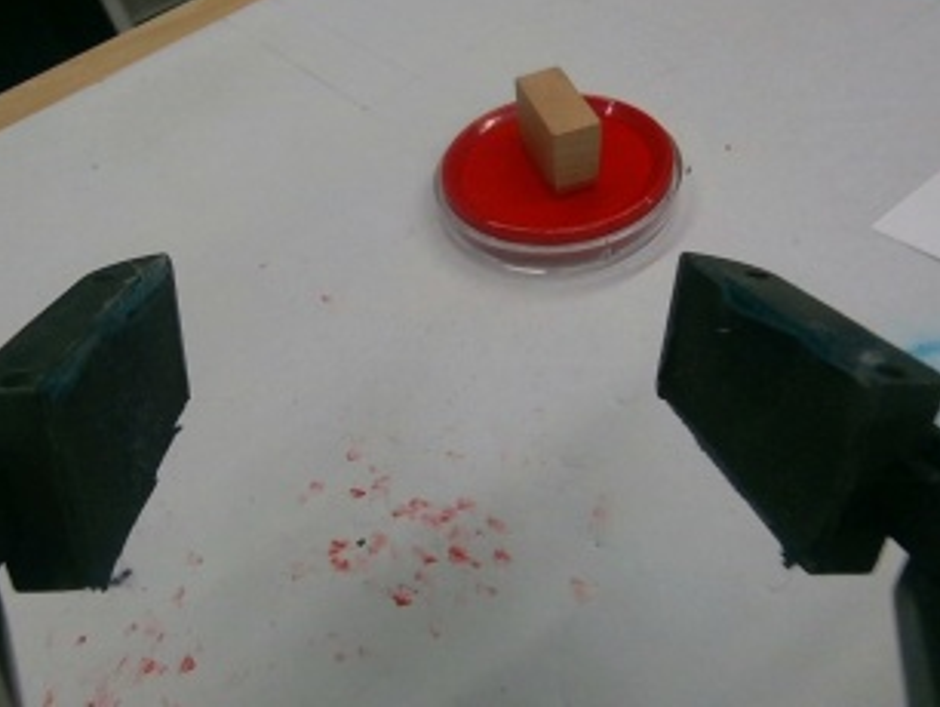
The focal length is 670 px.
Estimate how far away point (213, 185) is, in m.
0.28
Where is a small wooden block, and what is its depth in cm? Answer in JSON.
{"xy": [560, 121], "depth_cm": 19.8}
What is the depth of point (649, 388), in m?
0.18
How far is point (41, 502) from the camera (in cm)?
7.2
